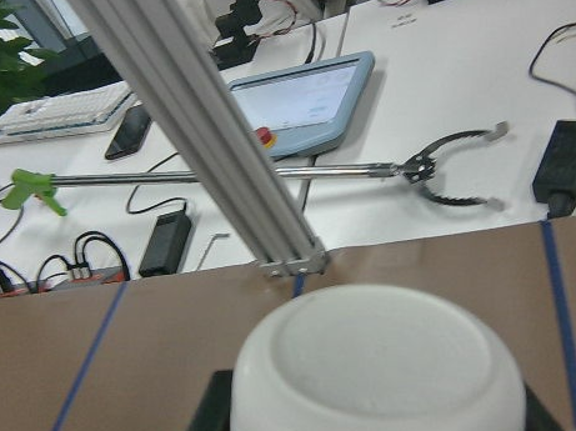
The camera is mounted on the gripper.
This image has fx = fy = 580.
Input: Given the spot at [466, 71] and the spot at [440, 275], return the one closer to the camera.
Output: Should be the spot at [440, 275].
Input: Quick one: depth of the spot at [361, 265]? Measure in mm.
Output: The depth is 573 mm.
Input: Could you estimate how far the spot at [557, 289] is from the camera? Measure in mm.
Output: Depth: 467 mm.
